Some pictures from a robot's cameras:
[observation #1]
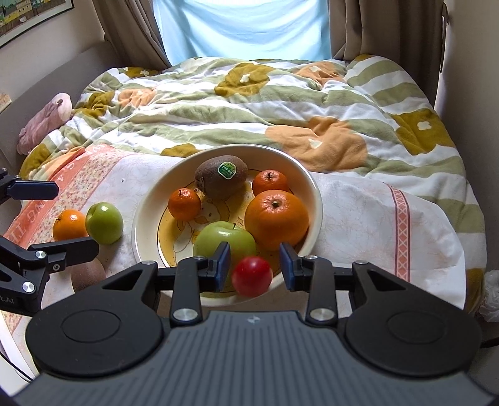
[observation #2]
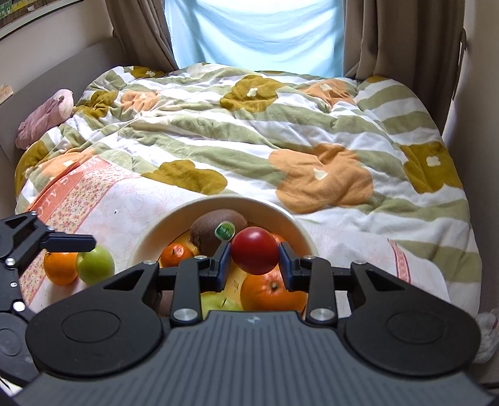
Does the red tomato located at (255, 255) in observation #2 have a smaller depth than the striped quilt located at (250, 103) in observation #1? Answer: yes
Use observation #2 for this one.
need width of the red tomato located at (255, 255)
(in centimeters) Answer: 3.0
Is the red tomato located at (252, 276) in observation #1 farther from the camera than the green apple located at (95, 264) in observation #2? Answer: no
